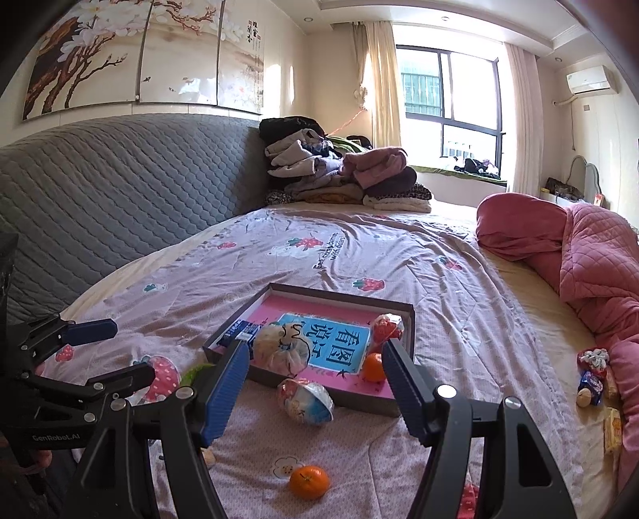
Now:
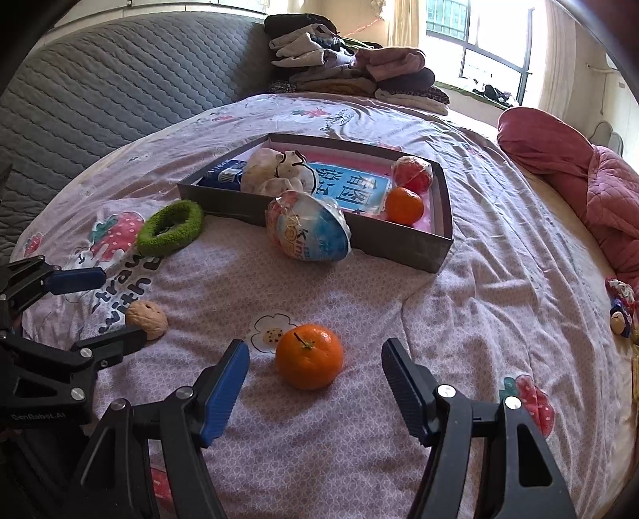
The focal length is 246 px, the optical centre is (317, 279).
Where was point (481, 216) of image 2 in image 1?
[447, 350]
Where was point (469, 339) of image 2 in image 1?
[415, 463]
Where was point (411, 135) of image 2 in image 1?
[394, 261]
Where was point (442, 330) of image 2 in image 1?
[396, 460]
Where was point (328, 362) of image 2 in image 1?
[320, 486]
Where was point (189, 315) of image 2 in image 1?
[230, 455]
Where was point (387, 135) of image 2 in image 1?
[372, 267]
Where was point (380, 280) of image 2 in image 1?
[355, 431]
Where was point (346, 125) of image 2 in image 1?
[336, 259]
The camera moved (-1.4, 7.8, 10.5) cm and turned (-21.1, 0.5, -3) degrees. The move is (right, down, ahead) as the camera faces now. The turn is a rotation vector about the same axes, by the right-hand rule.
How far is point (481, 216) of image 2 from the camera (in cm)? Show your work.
In image 1: (447, 350)
Lens distortion: too large to triangulate
Depth by eye ≈ 27.3 cm
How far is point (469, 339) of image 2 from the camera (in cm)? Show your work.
In image 1: (415, 463)
Lens distortion: too large to triangulate
Depth by eye ≈ 15.2 cm
